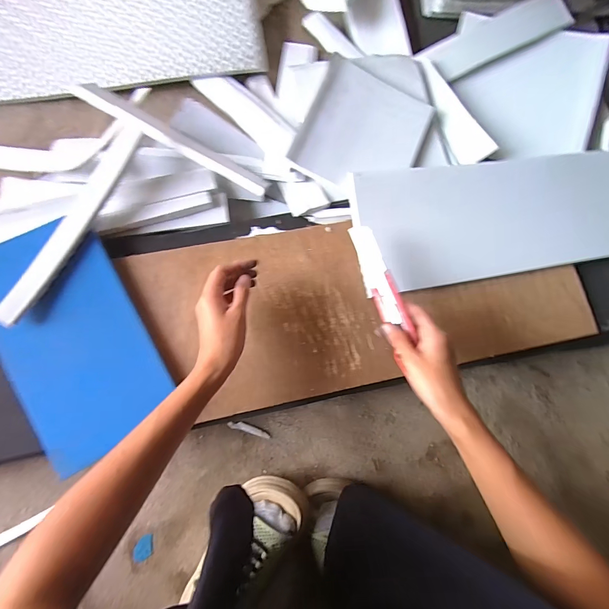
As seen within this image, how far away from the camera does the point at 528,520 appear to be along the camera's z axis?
0.932 ft

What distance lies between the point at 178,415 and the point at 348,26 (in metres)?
0.67

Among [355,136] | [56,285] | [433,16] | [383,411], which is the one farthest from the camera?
[433,16]

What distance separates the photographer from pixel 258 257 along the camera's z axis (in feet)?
1.51

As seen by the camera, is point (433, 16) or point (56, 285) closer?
point (56, 285)

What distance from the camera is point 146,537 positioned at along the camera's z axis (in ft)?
1.55

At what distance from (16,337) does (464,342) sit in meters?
0.55

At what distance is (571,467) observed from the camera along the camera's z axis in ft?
1.75

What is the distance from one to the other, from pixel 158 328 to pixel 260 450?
0.23 meters

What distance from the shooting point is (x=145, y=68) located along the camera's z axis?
529 mm

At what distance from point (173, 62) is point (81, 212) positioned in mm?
294

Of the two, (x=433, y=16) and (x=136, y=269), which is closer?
(x=136, y=269)

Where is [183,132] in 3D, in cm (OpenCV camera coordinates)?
(-17.3, -24.5, 48.3)

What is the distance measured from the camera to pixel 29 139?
51.7 cm

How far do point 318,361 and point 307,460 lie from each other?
17.1 cm

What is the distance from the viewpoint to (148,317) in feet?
1.41

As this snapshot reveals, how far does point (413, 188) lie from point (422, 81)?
0.560 feet

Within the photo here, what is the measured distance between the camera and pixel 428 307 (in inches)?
18.08

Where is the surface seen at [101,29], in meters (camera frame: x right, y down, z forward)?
(-0.316, -0.429, 0.529)

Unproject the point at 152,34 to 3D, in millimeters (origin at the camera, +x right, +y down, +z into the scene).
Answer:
(-237, -420, 529)

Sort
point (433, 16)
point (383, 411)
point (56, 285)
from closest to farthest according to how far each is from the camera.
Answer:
point (56, 285), point (383, 411), point (433, 16)

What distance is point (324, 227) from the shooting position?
0.47 metres

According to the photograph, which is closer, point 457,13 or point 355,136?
point 355,136
